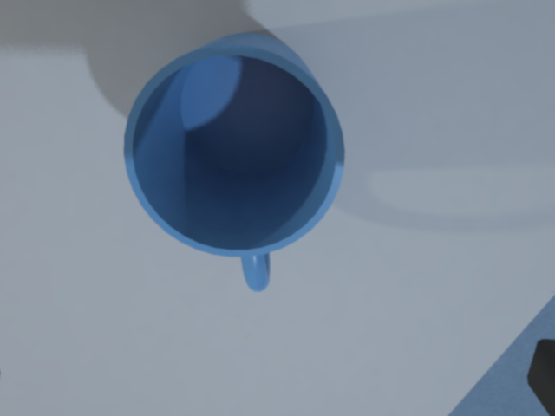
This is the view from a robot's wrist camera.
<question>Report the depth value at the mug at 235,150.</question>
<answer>0.232 m</answer>
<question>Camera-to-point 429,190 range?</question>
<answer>0.248 m</answer>
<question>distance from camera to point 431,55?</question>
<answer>0.217 m</answer>
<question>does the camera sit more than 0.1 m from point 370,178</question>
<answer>Yes</answer>
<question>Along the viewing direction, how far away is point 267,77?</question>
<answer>0.217 m</answer>
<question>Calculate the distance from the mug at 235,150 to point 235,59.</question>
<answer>0.047 m</answer>
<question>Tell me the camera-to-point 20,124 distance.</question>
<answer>0.229 m</answer>
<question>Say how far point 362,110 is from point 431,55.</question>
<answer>0.042 m</answer>
